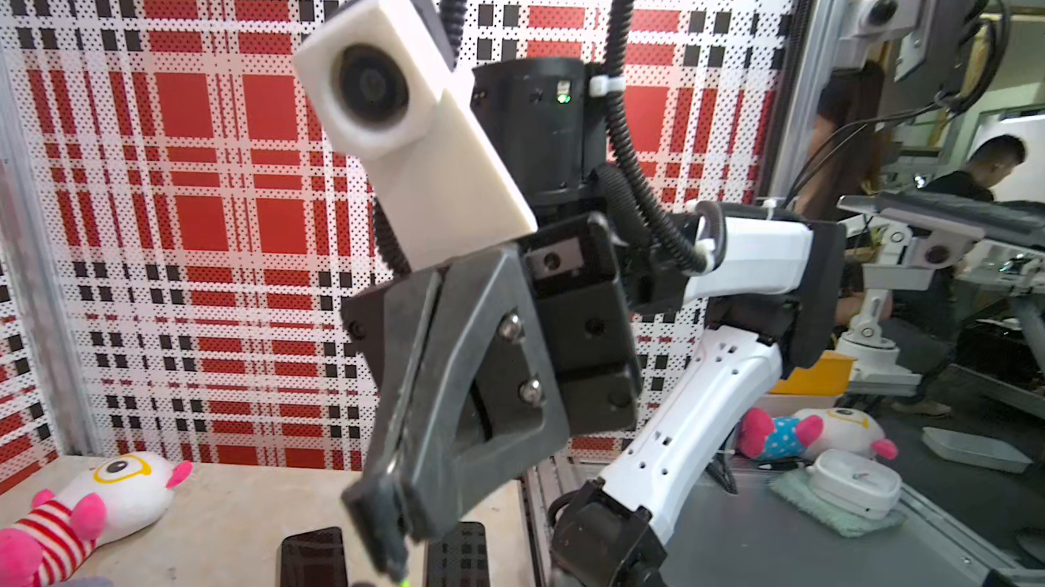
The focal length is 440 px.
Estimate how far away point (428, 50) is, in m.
0.12
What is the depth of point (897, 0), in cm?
48.5
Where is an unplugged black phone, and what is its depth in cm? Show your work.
Position in the image: (459, 584)
Edge pixels: (425, 579), (489, 579)
Apparent span = 489 - 425 = 64 px
True span ≈ 7.2 cm
Depth = focal length * true span / apparent span = 440 * 7.2 / 64 = 49.5 cm
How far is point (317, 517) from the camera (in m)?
0.58
